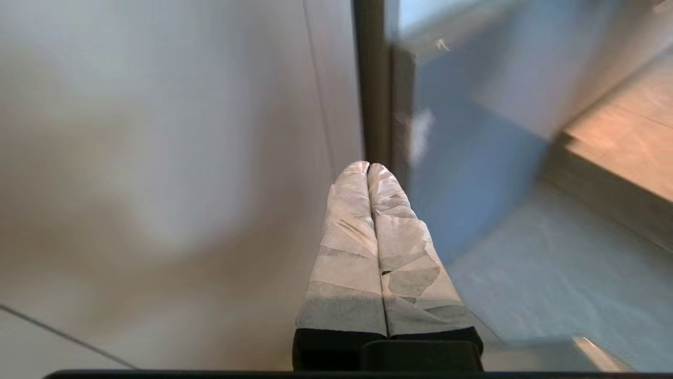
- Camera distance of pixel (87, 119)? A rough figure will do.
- approx. 13 inches
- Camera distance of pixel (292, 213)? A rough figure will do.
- approx. 24 inches
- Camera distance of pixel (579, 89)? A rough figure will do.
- approx. 34 inches
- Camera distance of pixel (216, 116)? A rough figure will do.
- approx. 16 inches
